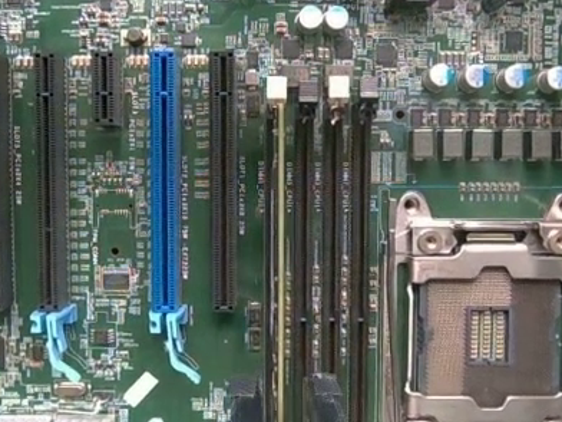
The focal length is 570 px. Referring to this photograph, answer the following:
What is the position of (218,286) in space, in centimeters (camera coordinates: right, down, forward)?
(-2.2, 2.7, 20.0)

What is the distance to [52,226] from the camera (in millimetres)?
191

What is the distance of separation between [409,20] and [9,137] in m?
0.149

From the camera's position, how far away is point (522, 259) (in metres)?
0.203

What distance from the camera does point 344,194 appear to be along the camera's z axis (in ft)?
0.667

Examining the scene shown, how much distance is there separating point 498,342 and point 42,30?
19.9cm

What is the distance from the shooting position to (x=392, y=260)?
0.660 feet

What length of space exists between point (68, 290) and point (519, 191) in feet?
0.550

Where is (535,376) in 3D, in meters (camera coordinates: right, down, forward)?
(0.092, 0.060, 0.210)

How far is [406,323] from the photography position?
8.14 inches

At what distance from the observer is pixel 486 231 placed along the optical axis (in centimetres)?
20.5

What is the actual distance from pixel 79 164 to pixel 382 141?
109 mm

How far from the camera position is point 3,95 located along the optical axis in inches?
7.57

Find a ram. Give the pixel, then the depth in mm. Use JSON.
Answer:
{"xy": [277, 253], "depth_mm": 202}

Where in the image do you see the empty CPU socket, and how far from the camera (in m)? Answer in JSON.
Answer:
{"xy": [491, 325], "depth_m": 0.209}

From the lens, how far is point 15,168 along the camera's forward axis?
0.652 feet
